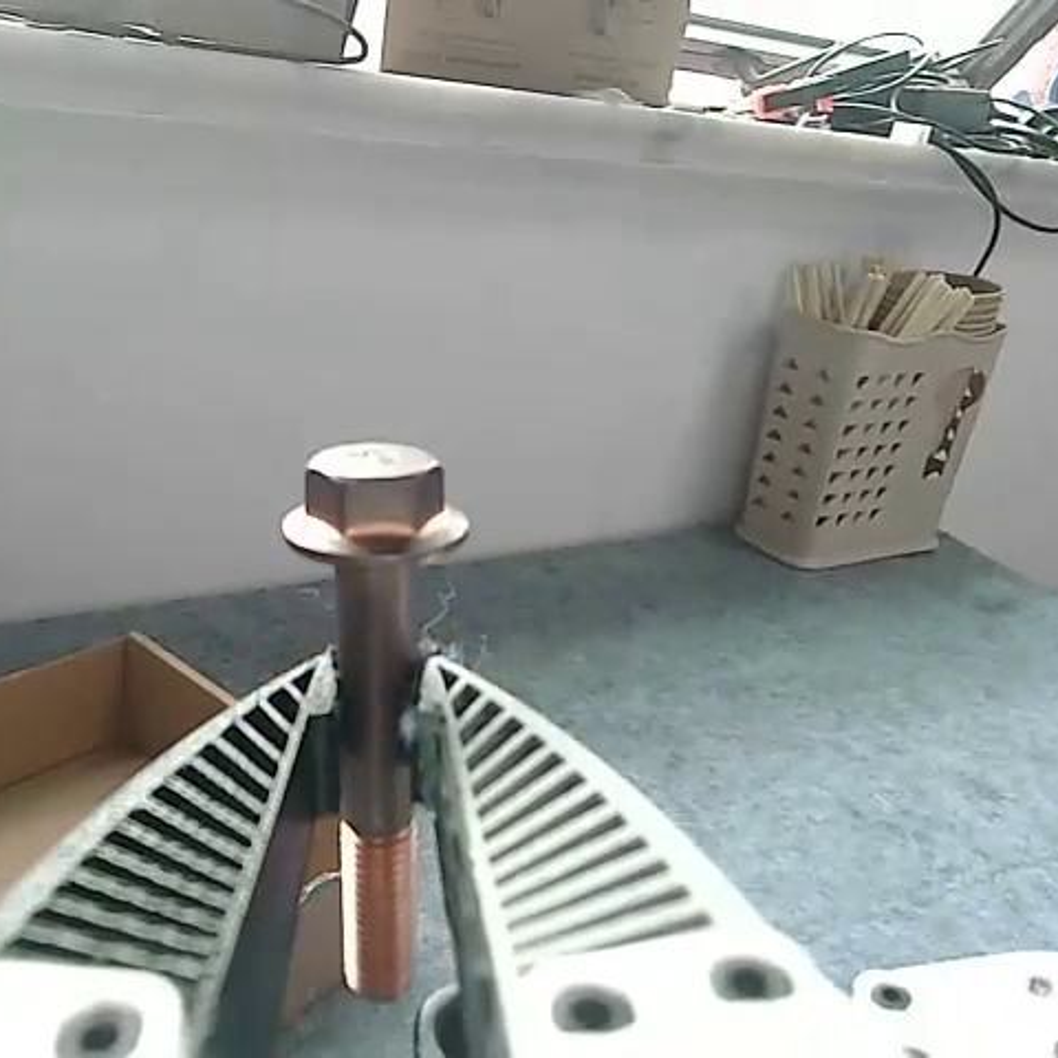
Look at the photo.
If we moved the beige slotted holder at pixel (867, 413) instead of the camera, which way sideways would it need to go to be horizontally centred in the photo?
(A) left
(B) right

(A)

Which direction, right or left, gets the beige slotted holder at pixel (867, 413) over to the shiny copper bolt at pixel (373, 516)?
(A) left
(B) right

(A)

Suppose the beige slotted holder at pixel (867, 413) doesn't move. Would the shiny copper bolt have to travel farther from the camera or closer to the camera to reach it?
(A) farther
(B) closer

(A)

